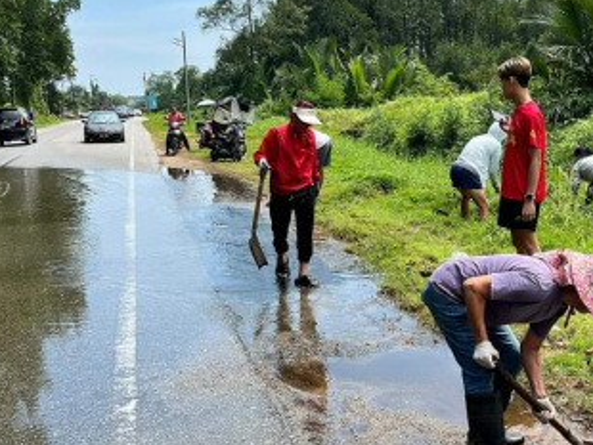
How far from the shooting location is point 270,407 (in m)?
4.60

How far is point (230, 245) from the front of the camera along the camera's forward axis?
985 cm

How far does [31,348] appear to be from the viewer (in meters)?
5.74

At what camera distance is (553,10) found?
51.9ft

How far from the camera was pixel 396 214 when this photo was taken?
11155 millimetres

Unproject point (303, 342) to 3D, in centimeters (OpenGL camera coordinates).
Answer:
(5, -89, -591)

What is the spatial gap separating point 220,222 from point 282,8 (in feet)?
156

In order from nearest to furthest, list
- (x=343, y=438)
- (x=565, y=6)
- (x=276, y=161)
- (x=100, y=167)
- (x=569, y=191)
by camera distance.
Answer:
(x=343, y=438), (x=276, y=161), (x=569, y=191), (x=565, y=6), (x=100, y=167)

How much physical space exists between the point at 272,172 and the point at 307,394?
10.1ft

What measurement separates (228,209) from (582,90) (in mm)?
7637

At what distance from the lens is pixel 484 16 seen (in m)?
75.4

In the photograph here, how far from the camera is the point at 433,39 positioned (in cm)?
7879

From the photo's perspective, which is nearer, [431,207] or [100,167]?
[431,207]

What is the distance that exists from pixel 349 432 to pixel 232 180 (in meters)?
13.9

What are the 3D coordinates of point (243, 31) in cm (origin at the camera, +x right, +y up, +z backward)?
(-372, 1370, -5797)

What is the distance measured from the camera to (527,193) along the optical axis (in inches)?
234

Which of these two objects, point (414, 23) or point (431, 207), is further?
point (414, 23)

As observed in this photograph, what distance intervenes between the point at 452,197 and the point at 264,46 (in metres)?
48.1

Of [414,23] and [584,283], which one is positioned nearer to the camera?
[584,283]

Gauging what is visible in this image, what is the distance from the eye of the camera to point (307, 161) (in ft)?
24.8

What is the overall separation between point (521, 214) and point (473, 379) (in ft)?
8.35

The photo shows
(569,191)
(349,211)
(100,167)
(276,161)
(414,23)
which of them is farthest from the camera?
(414,23)

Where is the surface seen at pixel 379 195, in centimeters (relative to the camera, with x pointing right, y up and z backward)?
(136, 44, -1301)
